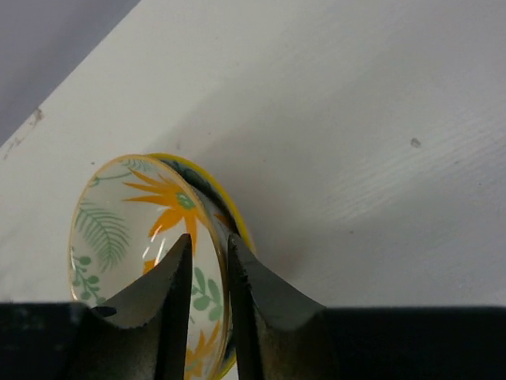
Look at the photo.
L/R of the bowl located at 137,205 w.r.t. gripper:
left
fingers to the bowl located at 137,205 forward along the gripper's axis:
2.0 inches
